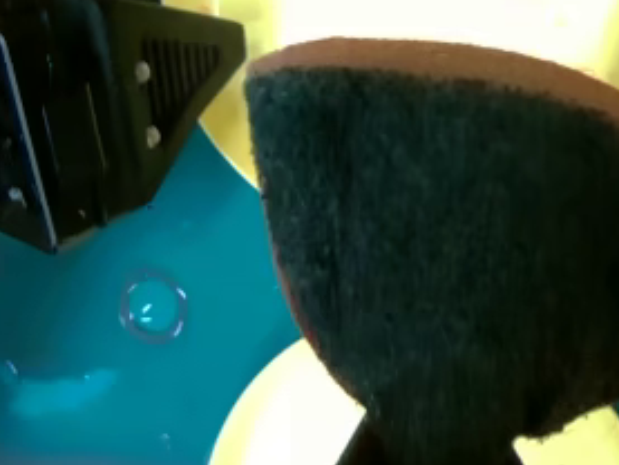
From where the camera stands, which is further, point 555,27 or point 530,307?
point 555,27

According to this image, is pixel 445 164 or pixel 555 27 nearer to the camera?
pixel 445 164

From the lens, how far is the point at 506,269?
0.070 m

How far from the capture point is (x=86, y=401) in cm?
36.8

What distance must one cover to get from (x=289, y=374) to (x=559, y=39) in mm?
174

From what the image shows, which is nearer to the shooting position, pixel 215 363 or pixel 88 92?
pixel 88 92

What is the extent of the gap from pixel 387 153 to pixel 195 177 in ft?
0.870

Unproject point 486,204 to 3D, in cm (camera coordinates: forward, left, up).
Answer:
(6.9, -1.7, 0.3)

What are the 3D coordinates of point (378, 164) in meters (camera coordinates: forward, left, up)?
(0.072, -0.007, 0.007)

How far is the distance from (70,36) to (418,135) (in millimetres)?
155

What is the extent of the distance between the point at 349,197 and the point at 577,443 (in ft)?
0.799

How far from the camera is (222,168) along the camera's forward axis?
325 mm

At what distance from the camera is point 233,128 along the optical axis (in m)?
0.293

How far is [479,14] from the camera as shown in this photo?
10.44 inches

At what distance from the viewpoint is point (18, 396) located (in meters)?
0.381

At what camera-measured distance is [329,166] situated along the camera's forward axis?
0.075m

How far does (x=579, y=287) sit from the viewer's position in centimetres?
6.9

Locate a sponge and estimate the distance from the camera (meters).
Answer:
(501, 247), 0.069 meters
